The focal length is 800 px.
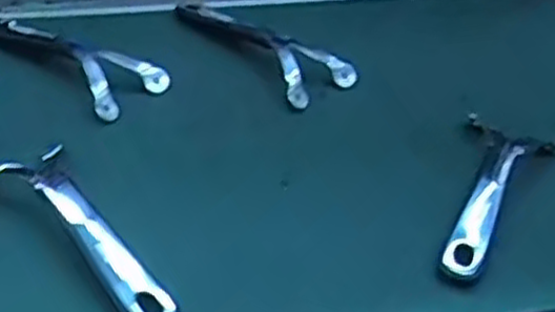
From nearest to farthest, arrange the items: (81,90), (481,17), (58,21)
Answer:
(81,90) → (58,21) → (481,17)

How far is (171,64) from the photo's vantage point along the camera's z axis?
0.803 metres

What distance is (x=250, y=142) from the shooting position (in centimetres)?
75.0

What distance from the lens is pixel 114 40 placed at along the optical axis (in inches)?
33.19

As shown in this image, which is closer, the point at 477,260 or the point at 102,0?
the point at 477,260

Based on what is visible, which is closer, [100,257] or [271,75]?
[100,257]

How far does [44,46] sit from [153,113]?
0.418ft

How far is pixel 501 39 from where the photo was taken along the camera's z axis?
3.394 feet

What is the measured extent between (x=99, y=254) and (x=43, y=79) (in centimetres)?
24.2

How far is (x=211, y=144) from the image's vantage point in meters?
0.758

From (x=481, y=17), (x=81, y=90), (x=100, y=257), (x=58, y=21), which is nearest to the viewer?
(x=100, y=257)

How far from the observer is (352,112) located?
784 mm

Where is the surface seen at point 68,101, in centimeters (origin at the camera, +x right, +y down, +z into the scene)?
(-18.9, -5.0, 72.2)

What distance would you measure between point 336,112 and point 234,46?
0.131 meters

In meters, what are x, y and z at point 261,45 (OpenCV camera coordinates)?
(-0.017, -0.113, 0.821)

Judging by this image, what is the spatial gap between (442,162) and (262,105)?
177 millimetres

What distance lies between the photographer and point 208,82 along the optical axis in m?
0.783

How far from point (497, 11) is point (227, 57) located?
1.409 ft

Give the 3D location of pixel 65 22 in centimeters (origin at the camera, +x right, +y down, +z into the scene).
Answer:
(-23.1, -14.5, 86.5)

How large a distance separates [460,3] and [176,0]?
1.296ft

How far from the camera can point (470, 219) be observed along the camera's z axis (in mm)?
627

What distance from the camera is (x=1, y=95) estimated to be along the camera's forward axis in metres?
0.727

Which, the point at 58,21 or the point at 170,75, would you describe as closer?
the point at 170,75
